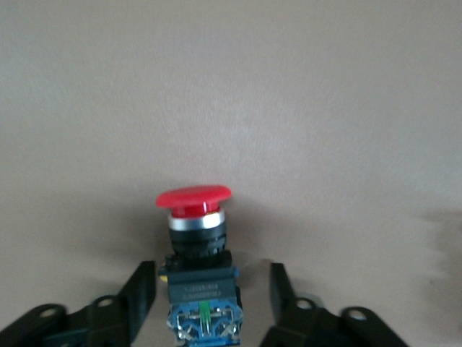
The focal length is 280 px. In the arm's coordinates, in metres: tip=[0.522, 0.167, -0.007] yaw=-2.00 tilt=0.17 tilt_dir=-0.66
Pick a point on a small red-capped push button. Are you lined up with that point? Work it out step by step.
Small red-capped push button: pixel (196, 202)
Where the gripper would land: (214, 276)
Error right in the image ≈ -0.006 m
Error up in the image ≈ 0.045 m
Image right, in the arm's axes = (cos(yaw), sin(yaw)) = (cos(-2.00), sin(-2.00)) = (-0.416, -0.909)
Image up, in the arm's axes = (-sin(yaw), cos(yaw)) = (0.909, -0.416)
Move = error right × image right + error up × image up = -0.006 × (-0.416, -0.909) + 0.045 × (0.909, -0.416) = (0.043, -0.013) m
Goal = tip + move = (0.522, 0.167) + (0.043, -0.013) = (0.565, 0.154) m
Length of the move = √(0.043² + (-0.013)²) = 0.045 m
Lined up (within 0.02 m)? 0.045 ≥ 0.02, so no
